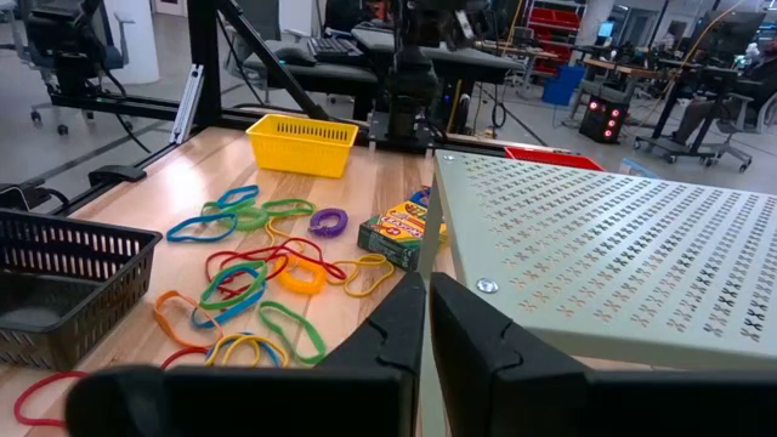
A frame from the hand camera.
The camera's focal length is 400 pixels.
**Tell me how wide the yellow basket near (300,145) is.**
140 millimeters.

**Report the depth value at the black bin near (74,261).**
326 millimeters.

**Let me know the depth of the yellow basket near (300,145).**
564 millimeters.

